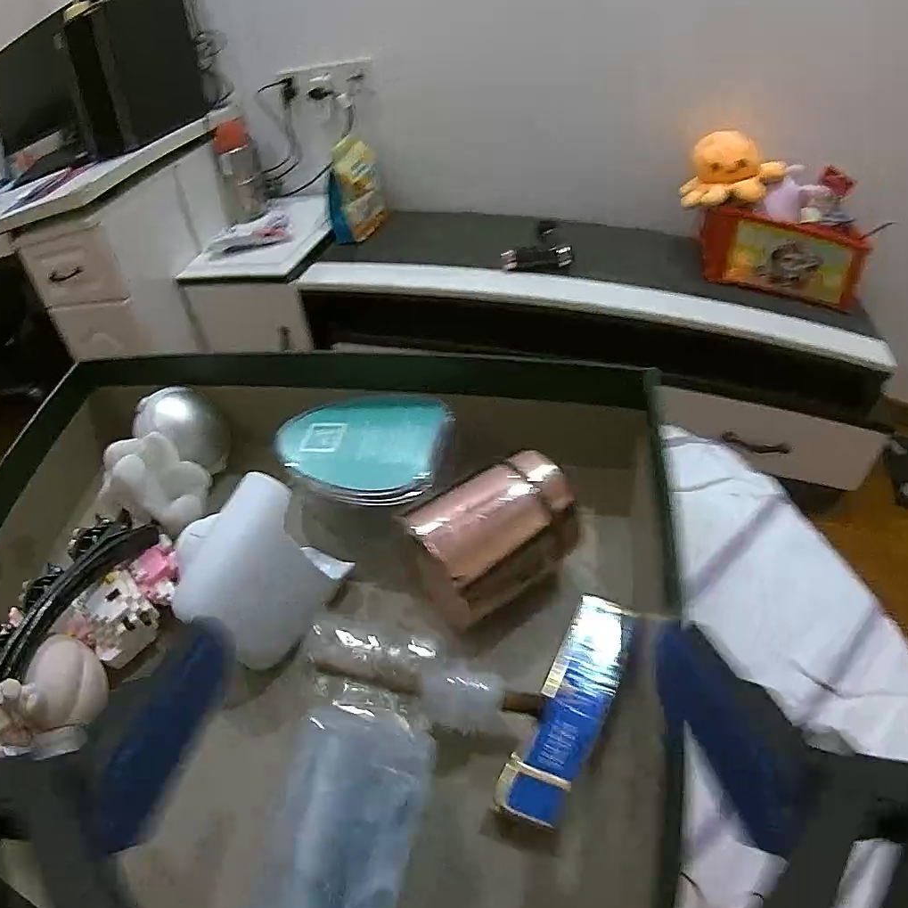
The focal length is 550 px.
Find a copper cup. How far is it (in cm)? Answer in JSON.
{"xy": [496, 534], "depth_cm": 17.2}
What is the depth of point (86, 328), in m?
1.018
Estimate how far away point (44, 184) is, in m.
0.914
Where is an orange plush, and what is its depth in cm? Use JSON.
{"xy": [729, 164], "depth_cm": 77.4}
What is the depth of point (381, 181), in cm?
116.8
